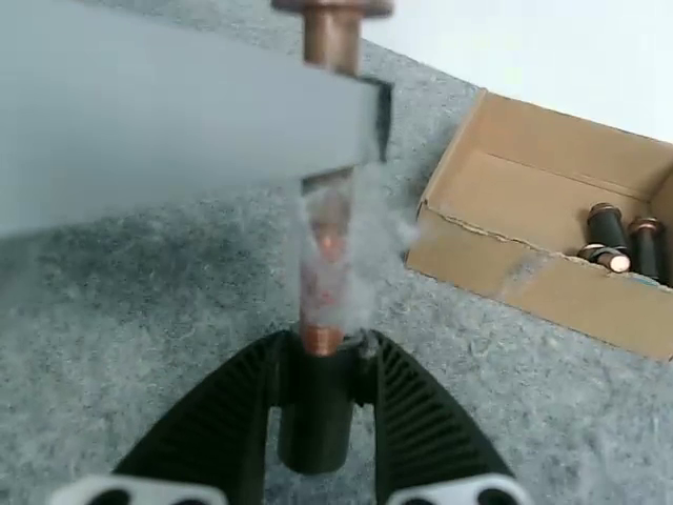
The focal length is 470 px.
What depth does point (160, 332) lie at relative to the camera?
9.21 inches

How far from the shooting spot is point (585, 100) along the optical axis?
0.418 meters

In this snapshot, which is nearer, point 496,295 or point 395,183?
point 496,295

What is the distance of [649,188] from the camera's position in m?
0.344

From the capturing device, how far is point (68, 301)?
0.242 meters

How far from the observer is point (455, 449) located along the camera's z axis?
85 millimetres

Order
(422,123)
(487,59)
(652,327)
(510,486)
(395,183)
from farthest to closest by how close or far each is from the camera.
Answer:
(487,59) → (422,123) → (395,183) → (652,327) → (510,486)

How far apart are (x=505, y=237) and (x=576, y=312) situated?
5.9cm

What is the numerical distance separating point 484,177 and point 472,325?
140 millimetres

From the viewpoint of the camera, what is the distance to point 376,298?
0.262 metres

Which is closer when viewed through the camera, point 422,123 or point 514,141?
point 514,141

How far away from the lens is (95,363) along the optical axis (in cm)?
21.9

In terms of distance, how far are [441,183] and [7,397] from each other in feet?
0.789

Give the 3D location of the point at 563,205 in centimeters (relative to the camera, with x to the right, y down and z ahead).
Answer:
(15.2, -3.3, 33.7)

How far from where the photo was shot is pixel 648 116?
393 millimetres

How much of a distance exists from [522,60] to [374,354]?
0.406m

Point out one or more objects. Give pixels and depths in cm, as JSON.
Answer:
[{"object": "sleeve", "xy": [315, 421], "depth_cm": 12.0}]

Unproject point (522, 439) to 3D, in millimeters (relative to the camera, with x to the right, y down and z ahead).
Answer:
(77, 83, 213)
